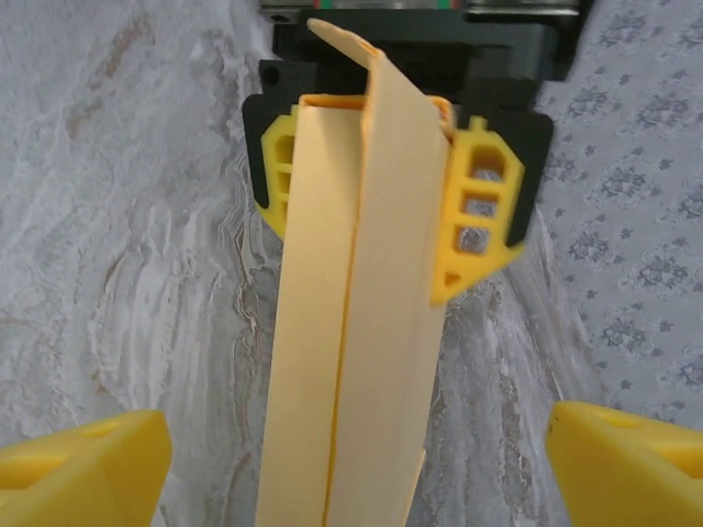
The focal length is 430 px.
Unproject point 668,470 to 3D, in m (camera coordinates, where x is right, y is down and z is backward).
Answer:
(0.046, 0.030, -0.062)

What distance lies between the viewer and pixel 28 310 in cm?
20.8

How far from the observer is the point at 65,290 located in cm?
22.0

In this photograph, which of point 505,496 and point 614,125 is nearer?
point 505,496

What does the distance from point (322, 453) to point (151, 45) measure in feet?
1.039

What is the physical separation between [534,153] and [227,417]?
21.5 centimetres

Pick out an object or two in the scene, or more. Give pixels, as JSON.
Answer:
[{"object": "paper box", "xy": [352, 329]}]

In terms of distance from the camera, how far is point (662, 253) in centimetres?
48.7

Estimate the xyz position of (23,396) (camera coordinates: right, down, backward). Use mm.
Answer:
(-152, 61, -196)

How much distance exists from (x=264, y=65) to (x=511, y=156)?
81 millimetres

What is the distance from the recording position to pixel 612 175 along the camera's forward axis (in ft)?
1.725

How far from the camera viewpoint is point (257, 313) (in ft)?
0.921

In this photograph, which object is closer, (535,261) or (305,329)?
(305,329)

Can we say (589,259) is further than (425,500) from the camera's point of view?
Yes

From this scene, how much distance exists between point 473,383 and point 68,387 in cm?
30.5

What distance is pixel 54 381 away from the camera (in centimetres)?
20.4

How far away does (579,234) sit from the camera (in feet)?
1.825

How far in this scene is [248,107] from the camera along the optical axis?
13.9 centimetres
